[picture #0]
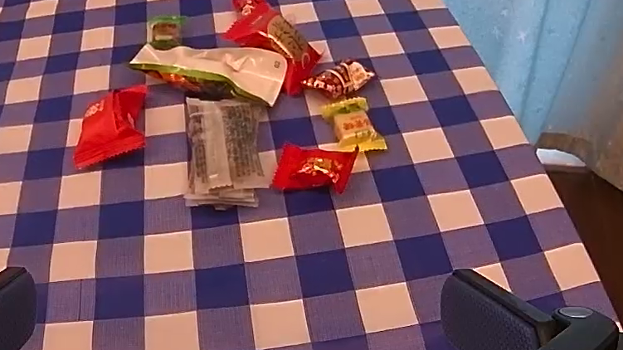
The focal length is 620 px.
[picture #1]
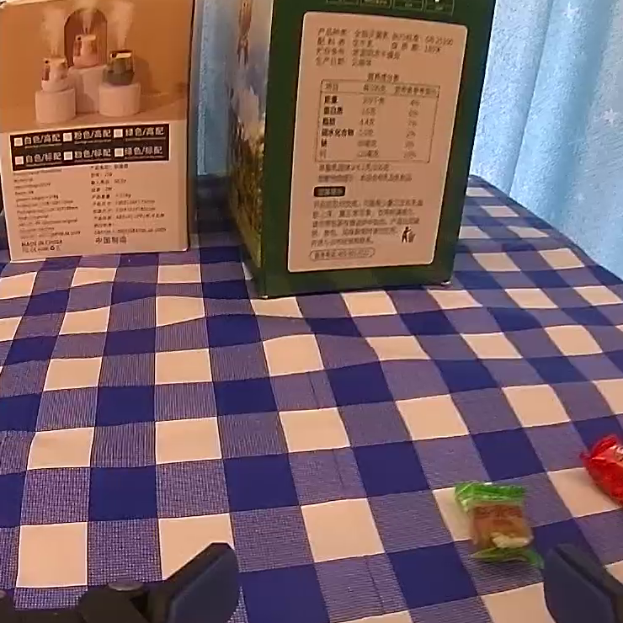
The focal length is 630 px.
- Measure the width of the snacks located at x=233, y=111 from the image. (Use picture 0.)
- 1.7 in
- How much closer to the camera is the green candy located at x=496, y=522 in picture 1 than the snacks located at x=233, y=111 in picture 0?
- 6.6 in
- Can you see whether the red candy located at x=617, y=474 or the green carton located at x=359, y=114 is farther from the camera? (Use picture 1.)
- The green carton
